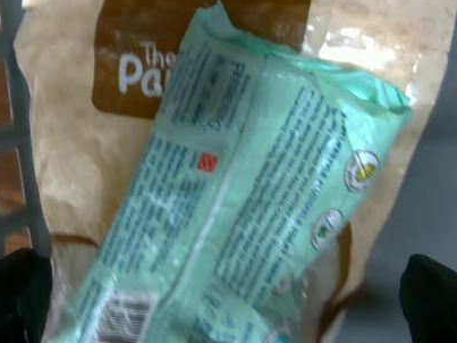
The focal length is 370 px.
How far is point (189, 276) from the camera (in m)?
0.110
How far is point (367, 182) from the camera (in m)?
0.106
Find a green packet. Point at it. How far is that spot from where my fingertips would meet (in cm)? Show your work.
Where the fingertips would meet: pixel (218, 270), depth ≈ 9.5 cm
Green packet: pixel (278, 126), depth ≈ 10.1 cm
Forward = object depth - fingertip depth = 10.1 - 9.5 = 0.6 cm
Right of the fingertips ≈ 1.6 cm
Down from the fingertips ≈ -3.7 cm
Straight-line distance = √(forward² + right² + down²) = √(0.6² + 1.6² + (-3.7)²) = 4.1 cm
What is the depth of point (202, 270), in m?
0.109
